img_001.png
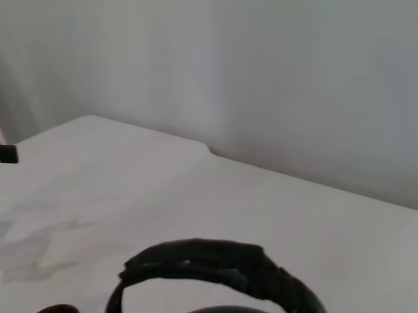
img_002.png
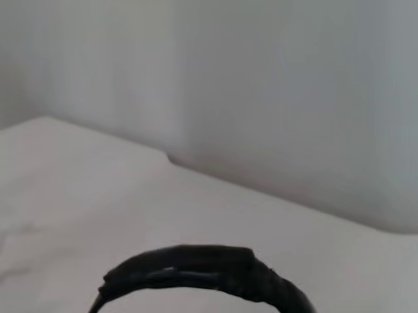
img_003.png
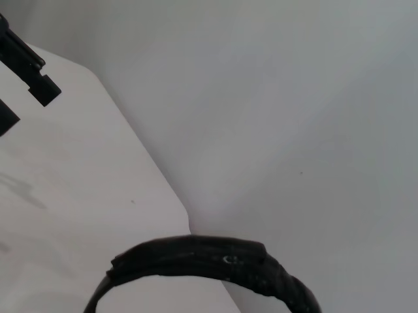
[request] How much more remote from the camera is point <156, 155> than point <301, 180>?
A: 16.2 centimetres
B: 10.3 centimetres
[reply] A
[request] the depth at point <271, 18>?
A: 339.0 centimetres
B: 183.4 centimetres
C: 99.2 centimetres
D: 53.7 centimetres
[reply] D
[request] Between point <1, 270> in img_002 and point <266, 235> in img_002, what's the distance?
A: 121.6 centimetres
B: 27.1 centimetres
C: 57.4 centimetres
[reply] B
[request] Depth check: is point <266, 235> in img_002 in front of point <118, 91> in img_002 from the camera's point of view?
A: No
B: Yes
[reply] B
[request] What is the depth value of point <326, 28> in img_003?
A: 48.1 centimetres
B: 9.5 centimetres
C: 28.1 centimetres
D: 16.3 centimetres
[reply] A
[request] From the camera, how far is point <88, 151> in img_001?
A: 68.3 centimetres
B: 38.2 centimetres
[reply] A
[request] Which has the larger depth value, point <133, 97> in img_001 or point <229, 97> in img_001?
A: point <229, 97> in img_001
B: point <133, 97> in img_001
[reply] B
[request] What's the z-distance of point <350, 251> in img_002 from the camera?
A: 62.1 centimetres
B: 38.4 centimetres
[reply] B
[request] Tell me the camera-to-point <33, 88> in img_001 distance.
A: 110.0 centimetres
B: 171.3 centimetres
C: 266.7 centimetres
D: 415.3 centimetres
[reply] A
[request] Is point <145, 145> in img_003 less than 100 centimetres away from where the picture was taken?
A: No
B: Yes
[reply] B
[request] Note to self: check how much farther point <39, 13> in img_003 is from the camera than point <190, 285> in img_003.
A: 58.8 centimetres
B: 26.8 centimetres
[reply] A
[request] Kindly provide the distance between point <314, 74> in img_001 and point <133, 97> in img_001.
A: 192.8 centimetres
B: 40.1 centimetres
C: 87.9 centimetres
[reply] B
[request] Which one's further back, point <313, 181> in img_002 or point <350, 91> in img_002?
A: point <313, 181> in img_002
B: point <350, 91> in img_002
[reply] A
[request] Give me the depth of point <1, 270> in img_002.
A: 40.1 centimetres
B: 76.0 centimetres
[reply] A
